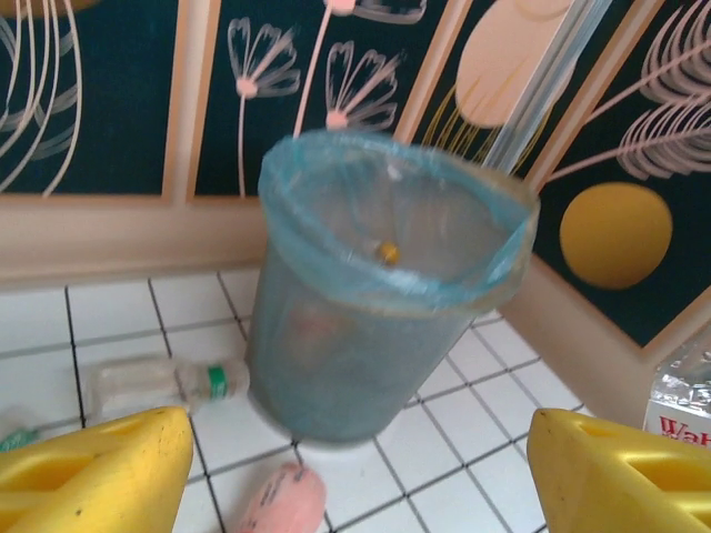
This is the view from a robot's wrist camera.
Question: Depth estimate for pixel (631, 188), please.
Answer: Around 707mm

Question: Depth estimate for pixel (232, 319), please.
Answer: Around 620mm

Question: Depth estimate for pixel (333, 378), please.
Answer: Around 423mm

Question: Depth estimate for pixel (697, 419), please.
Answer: Around 179mm

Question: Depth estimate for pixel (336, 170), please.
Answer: Around 510mm

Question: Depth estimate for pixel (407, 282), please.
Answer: Around 321mm

